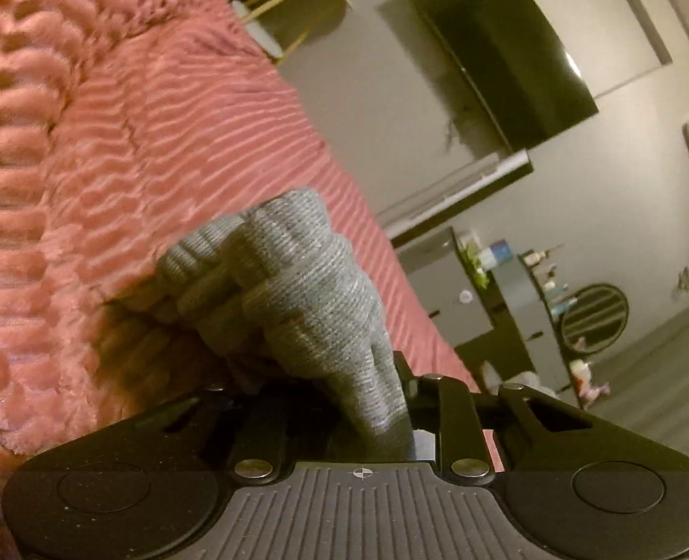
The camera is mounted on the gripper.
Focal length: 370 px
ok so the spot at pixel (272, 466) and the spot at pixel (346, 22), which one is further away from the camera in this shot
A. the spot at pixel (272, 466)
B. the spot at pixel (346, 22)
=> B
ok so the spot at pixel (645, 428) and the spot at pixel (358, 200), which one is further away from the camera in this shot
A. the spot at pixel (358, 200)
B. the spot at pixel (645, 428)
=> B
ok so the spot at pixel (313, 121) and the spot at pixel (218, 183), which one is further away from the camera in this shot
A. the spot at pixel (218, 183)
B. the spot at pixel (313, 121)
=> B
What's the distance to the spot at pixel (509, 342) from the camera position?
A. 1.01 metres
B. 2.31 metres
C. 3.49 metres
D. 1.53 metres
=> D
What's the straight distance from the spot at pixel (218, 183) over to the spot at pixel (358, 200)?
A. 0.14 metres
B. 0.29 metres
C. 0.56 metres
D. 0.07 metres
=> B
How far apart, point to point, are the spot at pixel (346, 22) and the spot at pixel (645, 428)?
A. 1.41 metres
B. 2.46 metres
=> B
